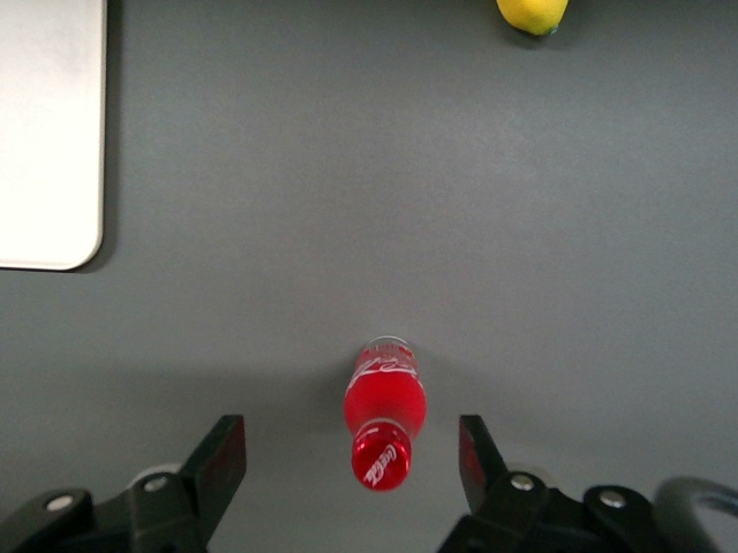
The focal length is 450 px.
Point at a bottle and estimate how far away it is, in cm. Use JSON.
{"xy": [385, 396], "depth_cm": 24.9}
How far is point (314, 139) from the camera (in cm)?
37.9
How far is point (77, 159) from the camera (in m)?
0.386
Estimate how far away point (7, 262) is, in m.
0.392
